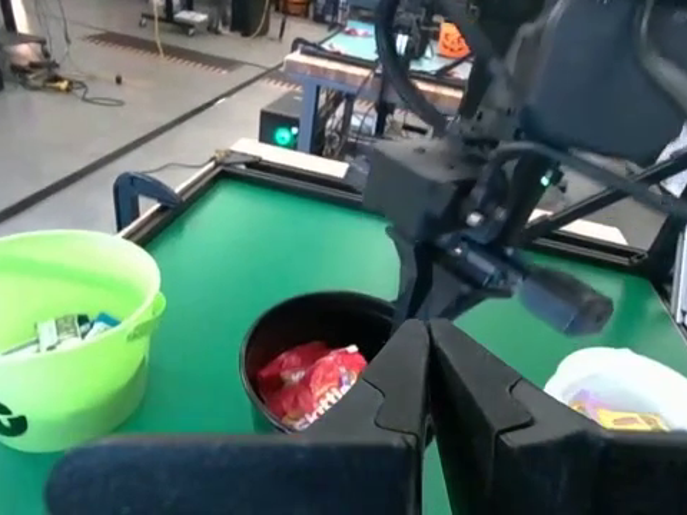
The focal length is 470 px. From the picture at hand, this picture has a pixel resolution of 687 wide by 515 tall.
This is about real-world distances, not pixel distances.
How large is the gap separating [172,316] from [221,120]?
3.275m

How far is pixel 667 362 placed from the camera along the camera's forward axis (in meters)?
0.539

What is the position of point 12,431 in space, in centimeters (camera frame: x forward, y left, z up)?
(34.3, 23.0, -12.1)

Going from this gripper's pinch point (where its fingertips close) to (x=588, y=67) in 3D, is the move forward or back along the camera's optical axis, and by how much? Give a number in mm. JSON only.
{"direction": "forward", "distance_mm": 53}

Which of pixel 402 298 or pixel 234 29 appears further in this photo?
pixel 234 29

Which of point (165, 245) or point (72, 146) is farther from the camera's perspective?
point (72, 146)

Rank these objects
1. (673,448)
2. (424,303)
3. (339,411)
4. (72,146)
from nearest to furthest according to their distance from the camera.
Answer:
(673,448)
(339,411)
(424,303)
(72,146)

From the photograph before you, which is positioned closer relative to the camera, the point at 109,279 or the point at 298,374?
the point at 298,374

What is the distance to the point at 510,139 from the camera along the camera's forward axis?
0.740 feet

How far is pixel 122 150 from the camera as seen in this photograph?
2.875 meters

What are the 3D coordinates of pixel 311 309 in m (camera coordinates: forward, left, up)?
(0.372, 0.025, -0.041)

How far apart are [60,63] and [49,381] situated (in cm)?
457.3

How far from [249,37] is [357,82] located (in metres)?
4.555

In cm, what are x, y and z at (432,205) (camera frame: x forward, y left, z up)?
(21.2, -4.2, 2.4)

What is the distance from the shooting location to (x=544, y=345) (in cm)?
53.8

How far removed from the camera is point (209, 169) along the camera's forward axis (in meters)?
0.766

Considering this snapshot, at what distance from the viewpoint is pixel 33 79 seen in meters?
3.593

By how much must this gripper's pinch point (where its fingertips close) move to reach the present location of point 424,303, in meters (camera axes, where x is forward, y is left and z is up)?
(0.177, -0.030, -0.009)

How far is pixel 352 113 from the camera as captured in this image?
2876 mm

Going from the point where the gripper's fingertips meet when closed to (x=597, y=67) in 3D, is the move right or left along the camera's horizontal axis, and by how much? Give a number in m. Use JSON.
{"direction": "right", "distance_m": 0.072}

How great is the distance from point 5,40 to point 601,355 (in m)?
4.849

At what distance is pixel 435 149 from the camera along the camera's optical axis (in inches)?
9.38

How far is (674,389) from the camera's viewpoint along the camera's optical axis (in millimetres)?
350

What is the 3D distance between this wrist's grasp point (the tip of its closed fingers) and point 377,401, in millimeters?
45

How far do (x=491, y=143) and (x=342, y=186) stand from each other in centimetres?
57.2

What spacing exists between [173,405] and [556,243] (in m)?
0.605

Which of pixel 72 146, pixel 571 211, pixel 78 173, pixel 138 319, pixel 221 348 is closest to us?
pixel 138 319
